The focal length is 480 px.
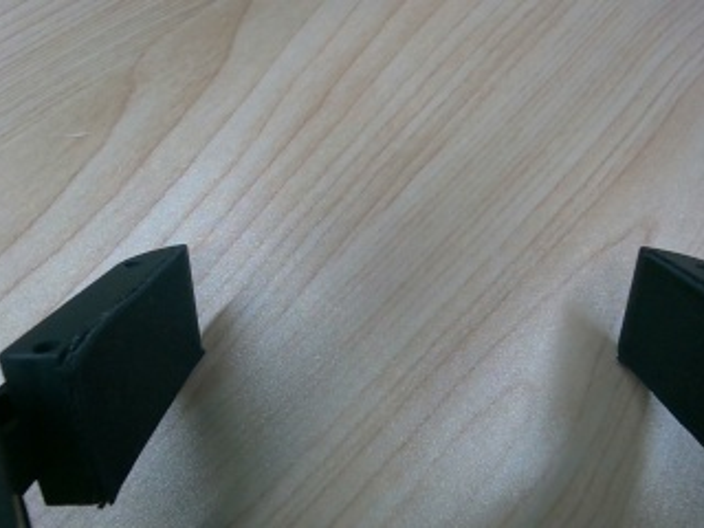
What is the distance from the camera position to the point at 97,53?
0.459 feet

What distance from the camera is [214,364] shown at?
102mm

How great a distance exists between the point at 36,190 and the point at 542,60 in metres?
0.14

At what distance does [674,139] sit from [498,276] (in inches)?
2.54

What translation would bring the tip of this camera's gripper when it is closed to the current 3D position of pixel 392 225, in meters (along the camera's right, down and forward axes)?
(-0.004, -0.017, 0.001)

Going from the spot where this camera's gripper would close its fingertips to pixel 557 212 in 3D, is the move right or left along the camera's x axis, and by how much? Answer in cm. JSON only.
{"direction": "right", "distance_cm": 3.6}

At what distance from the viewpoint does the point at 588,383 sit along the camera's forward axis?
0.318 ft

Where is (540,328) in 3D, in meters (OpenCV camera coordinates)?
(0.041, 0.014, 0.102)

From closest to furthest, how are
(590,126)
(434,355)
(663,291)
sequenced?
(663,291), (434,355), (590,126)

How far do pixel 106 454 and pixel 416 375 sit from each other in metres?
0.06

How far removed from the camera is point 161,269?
3.23 inches

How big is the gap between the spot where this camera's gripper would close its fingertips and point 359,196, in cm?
2.7

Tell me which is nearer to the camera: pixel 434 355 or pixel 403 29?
pixel 434 355

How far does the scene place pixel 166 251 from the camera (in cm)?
8.9

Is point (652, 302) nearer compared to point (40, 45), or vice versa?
point (652, 302)

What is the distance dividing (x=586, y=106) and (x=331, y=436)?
0.354 feet

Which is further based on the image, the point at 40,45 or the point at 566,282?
the point at 40,45

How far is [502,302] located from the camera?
10.5cm

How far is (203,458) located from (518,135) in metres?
0.11

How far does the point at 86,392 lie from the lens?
0.06 m

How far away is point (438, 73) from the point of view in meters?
0.13

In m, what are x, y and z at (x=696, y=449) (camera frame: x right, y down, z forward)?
(0.068, 0.037, 0.091)

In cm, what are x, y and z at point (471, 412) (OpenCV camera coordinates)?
(2.4, 3.0, 9.6)

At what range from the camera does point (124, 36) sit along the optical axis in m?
0.14

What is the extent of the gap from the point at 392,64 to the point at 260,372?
92 mm

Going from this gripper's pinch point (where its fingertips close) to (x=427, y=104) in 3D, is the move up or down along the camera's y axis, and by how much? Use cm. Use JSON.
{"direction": "up", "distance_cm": 5.1}

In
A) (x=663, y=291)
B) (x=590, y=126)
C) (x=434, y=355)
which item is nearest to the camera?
(x=663, y=291)
